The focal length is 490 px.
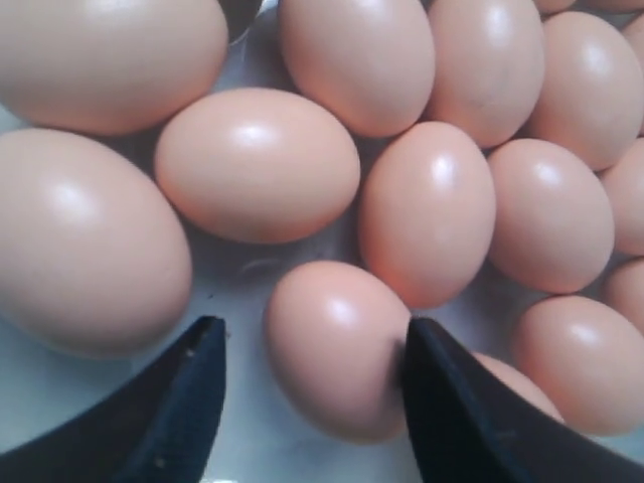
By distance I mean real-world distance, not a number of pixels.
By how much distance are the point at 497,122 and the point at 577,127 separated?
0.107 feet

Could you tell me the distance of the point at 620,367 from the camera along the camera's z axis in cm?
16.1

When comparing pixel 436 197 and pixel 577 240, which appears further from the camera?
pixel 577 240

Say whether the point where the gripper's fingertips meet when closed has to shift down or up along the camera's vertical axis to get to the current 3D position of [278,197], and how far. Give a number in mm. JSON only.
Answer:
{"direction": "up", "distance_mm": 38}

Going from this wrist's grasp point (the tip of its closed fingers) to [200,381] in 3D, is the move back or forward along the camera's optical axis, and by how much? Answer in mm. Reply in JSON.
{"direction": "back", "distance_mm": 24}

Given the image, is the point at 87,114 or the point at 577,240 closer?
the point at 87,114

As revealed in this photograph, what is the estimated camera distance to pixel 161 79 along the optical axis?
11.9 centimetres

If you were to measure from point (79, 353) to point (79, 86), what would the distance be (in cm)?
5.9

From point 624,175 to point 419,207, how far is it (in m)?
0.091

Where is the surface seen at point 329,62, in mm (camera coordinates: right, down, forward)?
(2, -44, 137)

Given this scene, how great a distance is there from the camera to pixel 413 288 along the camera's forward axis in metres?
0.145

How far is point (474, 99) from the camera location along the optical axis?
15.5 cm

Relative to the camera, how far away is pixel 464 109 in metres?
0.157

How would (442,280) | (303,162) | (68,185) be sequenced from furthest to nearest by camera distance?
(442,280) → (303,162) → (68,185)

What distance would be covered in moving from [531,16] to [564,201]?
2.32 inches

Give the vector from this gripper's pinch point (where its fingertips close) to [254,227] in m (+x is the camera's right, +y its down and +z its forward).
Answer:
(-0.017, -0.030, 0.007)

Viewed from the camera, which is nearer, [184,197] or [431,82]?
[184,197]

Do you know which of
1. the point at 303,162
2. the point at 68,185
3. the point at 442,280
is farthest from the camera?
the point at 442,280

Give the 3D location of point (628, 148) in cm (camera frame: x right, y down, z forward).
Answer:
(11.1, -2.6, 18.1)

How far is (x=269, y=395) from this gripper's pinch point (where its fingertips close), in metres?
0.056

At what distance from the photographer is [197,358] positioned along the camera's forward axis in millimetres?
94

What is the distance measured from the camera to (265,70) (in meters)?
0.166

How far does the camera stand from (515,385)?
149mm

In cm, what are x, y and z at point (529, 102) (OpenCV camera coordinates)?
(6.7, -3.8, 16.0)

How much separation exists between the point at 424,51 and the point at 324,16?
0.099ft

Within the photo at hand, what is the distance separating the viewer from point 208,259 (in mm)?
158
